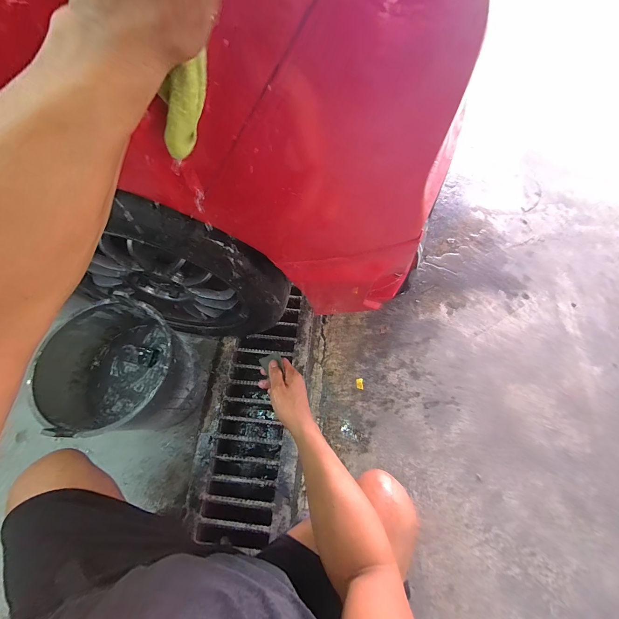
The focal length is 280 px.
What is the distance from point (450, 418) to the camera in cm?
77.9

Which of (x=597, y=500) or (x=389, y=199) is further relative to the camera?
(x=597, y=500)

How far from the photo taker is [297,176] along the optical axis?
2.000ft

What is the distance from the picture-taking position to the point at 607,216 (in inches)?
40.52

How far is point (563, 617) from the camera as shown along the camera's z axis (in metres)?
0.634

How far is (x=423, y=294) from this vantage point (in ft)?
3.085

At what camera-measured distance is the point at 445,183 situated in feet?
3.692

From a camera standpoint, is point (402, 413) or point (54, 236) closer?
point (54, 236)

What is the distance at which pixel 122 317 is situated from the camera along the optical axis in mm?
778

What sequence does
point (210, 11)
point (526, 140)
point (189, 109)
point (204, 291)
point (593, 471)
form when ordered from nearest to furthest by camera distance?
point (210, 11)
point (189, 109)
point (204, 291)
point (593, 471)
point (526, 140)

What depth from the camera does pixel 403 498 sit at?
0.472 m

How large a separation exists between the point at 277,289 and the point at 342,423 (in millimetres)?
450

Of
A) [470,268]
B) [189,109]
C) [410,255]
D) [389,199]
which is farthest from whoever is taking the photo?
[470,268]

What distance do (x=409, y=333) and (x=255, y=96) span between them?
77.3 centimetres

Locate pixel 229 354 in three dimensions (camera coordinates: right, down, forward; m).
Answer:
(-0.260, 0.144, 0.912)

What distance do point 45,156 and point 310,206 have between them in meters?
0.482

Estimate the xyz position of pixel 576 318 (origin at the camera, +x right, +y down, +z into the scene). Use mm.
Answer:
(814, 28, 862)

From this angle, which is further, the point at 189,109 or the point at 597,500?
the point at 597,500

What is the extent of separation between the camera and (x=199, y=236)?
1.493ft

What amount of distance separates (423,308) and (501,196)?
595mm

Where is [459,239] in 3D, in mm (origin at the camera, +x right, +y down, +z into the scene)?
(534, -250, 1007)

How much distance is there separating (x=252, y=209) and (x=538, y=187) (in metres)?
1.135

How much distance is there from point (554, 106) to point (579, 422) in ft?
4.129
